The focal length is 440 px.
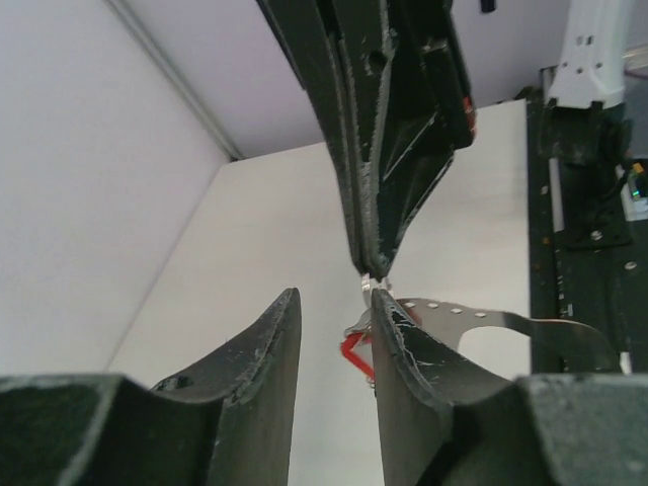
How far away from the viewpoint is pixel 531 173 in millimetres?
638

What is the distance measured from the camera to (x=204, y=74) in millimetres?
971

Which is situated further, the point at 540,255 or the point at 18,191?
the point at 18,191

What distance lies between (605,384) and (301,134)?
1.038m

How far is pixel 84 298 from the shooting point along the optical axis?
782 millimetres

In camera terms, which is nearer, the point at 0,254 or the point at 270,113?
the point at 0,254

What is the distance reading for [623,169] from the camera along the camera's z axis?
529 millimetres

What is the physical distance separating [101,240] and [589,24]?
32.04 inches

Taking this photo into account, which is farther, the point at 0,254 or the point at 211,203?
the point at 211,203

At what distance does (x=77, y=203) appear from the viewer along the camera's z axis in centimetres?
78.4

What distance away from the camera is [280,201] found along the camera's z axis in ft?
2.887

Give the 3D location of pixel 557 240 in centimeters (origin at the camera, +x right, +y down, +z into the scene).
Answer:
(29.9, -0.3, 54.4)

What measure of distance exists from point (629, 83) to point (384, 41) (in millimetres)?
696

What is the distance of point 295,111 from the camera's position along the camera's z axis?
98.9cm

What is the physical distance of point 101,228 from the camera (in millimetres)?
820

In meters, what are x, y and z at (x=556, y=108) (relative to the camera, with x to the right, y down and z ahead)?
(0.263, -0.152, 0.481)

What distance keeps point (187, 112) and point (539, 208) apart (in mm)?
796
